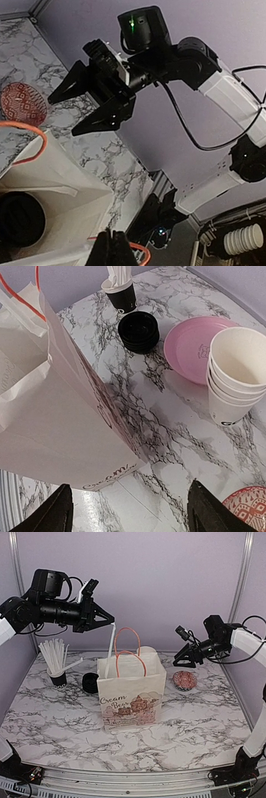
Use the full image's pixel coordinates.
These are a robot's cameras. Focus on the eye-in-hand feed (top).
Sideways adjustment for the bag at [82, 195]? 1.6 inches to the left
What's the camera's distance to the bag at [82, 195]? 13.2 inches
